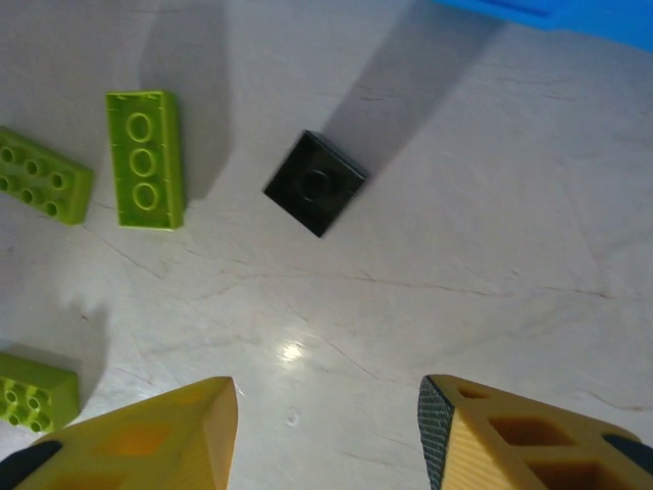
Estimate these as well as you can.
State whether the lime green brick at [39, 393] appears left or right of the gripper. Left.
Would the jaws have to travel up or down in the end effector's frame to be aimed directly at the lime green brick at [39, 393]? Down.
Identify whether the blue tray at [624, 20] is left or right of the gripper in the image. Right.
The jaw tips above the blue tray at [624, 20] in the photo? Nope.
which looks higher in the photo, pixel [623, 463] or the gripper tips The gripper tips.
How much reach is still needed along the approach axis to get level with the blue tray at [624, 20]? Roughly 6 centimeters.
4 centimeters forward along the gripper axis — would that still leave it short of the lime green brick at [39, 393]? Yep.
